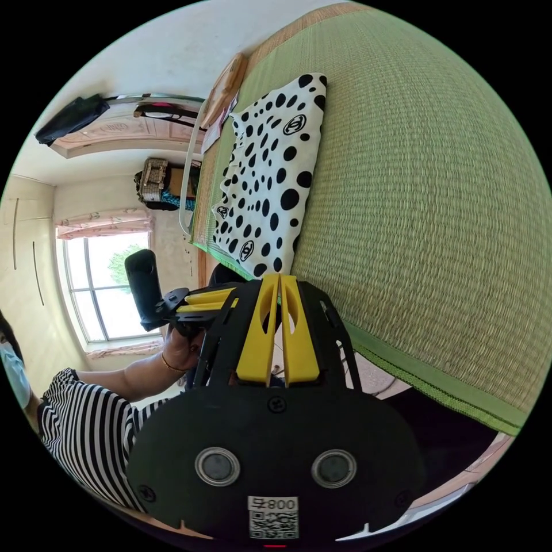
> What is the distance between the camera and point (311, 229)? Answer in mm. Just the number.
199
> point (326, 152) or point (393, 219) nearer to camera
point (393, 219)
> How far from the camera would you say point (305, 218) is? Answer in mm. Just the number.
208
